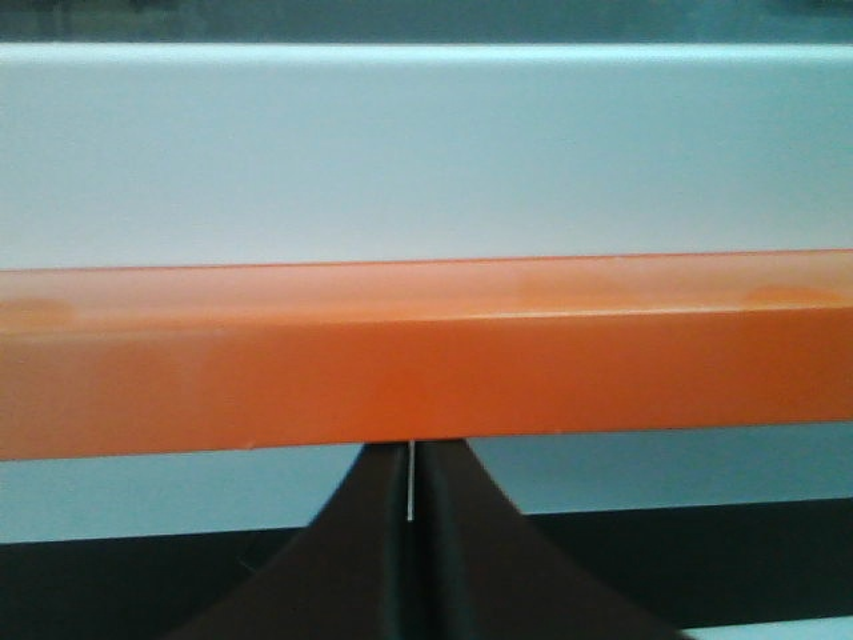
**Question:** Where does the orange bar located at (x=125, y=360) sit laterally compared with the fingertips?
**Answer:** left by 1.7 in

